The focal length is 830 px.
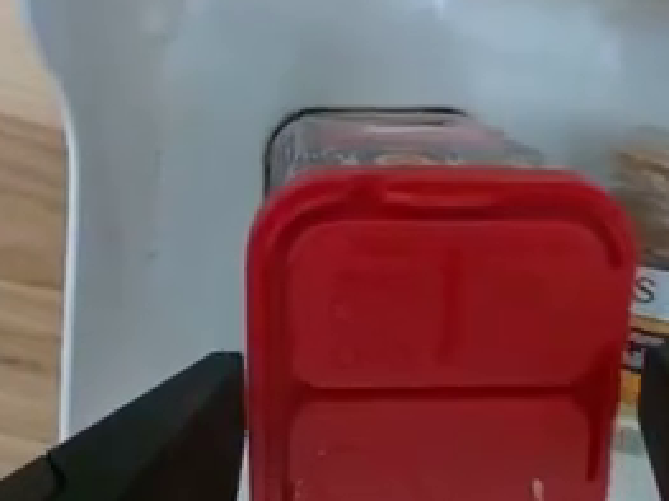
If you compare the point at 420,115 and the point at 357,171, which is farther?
the point at 420,115

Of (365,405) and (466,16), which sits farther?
(466,16)

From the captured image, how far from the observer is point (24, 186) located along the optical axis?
0.178m

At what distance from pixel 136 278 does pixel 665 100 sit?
4.80 inches

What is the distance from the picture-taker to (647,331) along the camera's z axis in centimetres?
15.1

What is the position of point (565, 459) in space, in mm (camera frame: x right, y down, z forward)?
(30, 27, 105)

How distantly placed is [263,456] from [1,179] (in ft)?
0.340

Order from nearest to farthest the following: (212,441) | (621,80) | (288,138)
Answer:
(212,441), (288,138), (621,80)

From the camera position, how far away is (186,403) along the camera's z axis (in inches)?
3.45

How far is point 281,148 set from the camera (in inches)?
6.25

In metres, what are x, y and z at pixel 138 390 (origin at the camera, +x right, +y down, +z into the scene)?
(-0.043, 0.031, 0.187)

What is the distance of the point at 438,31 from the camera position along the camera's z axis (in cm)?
17.3

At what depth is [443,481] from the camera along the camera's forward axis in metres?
0.105

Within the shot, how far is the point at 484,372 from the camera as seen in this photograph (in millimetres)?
102

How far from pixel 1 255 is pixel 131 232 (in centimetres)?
3.0

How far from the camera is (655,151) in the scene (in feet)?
0.511

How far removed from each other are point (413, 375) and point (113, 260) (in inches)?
3.53

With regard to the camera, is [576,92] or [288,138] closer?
[288,138]

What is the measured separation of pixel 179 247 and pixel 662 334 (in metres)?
0.101

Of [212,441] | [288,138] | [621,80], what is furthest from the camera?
[621,80]

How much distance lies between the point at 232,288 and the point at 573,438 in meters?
0.097

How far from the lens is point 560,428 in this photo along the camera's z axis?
0.104 metres

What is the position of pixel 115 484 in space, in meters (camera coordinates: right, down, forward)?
(-0.018, 0.019, 0.069)
